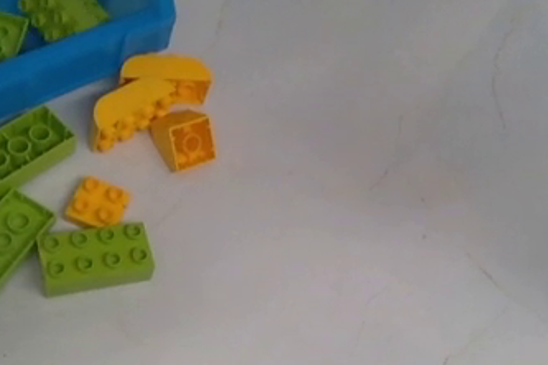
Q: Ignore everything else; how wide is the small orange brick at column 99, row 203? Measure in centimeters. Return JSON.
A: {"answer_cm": 3.2}
